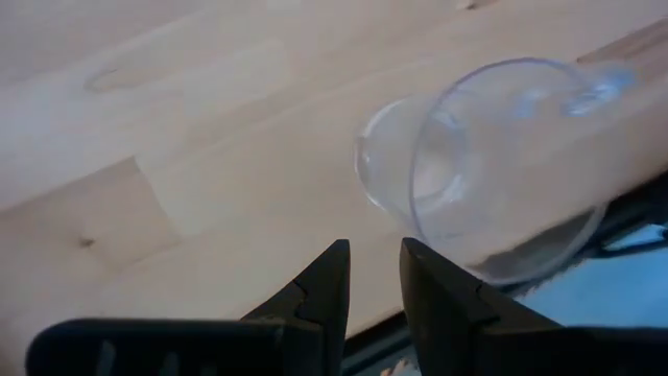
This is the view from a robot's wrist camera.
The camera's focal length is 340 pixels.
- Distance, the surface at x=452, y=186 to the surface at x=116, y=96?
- Straight line: 0.174 m.
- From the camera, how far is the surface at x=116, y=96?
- Somewhere near 0.148 m.
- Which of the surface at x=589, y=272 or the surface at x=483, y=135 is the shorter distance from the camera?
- The surface at x=483, y=135.
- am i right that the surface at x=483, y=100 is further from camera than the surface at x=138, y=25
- Yes
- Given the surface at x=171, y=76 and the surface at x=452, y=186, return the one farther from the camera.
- The surface at x=452, y=186.
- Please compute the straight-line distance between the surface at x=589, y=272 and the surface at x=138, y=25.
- approx 0.300 m
